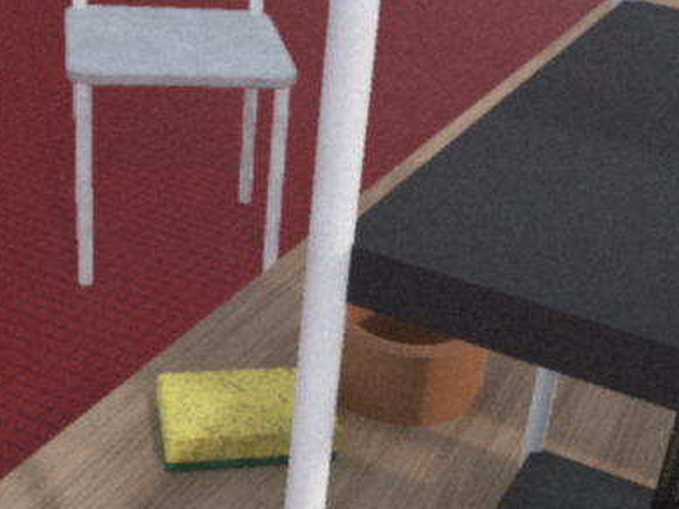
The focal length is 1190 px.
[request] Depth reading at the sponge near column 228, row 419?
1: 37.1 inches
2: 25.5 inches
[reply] 2
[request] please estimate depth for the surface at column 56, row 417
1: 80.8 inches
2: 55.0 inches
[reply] 1
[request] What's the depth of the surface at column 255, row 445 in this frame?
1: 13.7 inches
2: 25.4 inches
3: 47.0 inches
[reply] 2
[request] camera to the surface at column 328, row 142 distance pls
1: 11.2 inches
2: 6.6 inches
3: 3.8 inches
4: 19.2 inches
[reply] 1
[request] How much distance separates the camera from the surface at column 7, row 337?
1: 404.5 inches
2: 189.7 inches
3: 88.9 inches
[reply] 3
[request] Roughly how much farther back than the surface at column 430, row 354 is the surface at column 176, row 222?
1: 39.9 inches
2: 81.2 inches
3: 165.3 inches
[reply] 2
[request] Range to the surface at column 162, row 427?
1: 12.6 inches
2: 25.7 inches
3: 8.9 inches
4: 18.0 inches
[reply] 2
